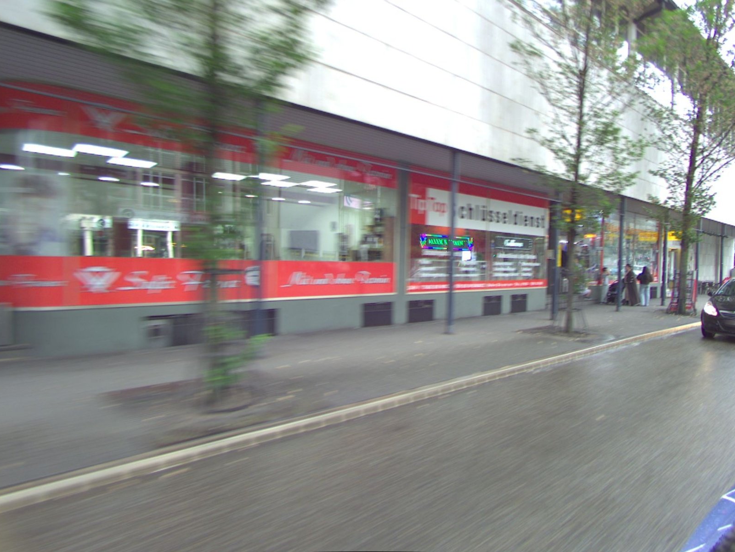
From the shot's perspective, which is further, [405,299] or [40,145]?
[405,299]

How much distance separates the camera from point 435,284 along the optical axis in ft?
37.8

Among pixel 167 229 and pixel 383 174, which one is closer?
pixel 383 174

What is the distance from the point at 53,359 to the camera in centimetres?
618

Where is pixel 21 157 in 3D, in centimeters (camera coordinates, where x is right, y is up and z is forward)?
(-621, 205, 821)

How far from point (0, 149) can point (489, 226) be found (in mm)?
10983

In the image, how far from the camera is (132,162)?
28.2 feet

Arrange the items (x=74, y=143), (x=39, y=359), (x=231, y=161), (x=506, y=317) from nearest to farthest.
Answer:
(x=39, y=359)
(x=74, y=143)
(x=231, y=161)
(x=506, y=317)

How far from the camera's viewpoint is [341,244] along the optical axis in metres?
12.1

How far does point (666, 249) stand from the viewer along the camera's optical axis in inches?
872

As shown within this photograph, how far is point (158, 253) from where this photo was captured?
11331mm

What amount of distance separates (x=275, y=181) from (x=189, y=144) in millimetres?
5956

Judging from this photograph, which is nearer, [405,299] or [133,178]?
[133,178]

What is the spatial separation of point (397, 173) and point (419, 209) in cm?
104

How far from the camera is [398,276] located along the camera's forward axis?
10.7 m

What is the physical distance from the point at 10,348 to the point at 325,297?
5070mm

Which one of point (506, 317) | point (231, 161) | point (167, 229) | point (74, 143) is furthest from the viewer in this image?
point (167, 229)

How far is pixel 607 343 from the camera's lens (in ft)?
29.3

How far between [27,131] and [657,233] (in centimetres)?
2374

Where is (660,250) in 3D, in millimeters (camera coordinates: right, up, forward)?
(14129, 1186, 21825)

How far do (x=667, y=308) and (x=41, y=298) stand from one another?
1828 cm

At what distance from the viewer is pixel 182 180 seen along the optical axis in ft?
28.5

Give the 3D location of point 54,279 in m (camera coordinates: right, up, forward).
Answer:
(-4.37, -0.05, 6.41)
